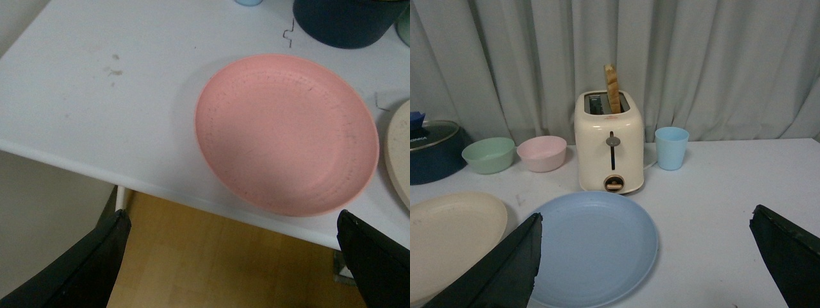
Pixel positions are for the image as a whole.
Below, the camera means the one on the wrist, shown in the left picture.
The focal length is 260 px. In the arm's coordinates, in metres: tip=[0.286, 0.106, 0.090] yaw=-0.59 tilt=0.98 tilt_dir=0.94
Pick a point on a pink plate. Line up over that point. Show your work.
Pink plate: at (286, 132)
Spot straight below the gripper: (188, 274)
Offset right in the picture ≈ 0.110 m
Offset up in the picture ≈ 0.153 m
Picture right, in the arm's axes = (cos(yaw), sin(yaw)) = (cos(-0.59), sin(-0.59)) = (0.831, -0.556)
Picture up, in the arm's axes = (-sin(yaw), cos(yaw)) = (0.556, 0.831)
Move = offset right · picture right + offset up · picture up = 0.110 · (0.831, -0.556) + 0.153 · (0.556, 0.831) = (0.176, 0.066) m
New position = tip + move = (0.286, 0.106) + (0.176, 0.066) = (0.462, 0.172) m
Length of the move = √(0.176² + 0.066²) = 0.188 m
Lined up already (within 0.02 m)? 0.188 ≥ 0.02, so no
